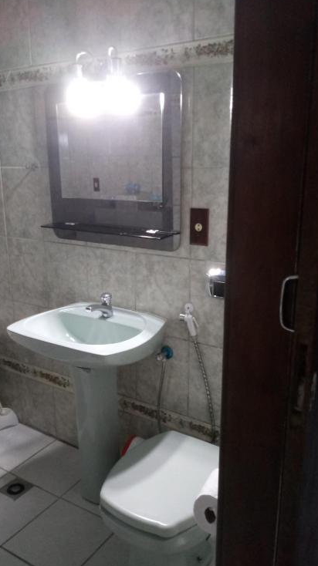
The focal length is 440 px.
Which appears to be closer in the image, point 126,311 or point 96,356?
point 96,356

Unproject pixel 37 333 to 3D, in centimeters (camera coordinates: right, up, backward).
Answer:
(-49, -20, -175)

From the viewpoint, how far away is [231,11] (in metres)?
1.44

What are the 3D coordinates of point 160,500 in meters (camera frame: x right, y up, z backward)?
(0.01, -0.68, -1.36)

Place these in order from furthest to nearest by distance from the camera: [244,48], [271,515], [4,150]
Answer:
[4,150]
[271,515]
[244,48]

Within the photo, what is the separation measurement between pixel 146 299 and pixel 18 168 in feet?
3.03

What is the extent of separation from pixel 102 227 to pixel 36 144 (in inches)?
21.1

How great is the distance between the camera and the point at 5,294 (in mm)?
2400

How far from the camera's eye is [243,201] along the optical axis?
2.05 ft

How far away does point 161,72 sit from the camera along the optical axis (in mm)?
1598

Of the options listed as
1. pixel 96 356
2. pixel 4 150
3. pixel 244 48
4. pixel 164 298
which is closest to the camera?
pixel 244 48

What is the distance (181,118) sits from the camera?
161 cm

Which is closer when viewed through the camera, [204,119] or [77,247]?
[204,119]

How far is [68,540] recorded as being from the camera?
176 centimetres

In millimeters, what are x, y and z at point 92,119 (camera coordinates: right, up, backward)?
(-277, 677, -1811)

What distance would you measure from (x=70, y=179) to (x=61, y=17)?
660 millimetres

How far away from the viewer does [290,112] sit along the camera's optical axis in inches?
22.1

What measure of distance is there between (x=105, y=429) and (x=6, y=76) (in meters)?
1.68

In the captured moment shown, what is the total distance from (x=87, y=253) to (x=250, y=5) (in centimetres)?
152

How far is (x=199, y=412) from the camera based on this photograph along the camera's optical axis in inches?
72.9

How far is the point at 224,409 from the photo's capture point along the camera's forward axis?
28.7 inches

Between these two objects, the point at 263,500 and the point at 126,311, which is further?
the point at 126,311

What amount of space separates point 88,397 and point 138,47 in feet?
4.57
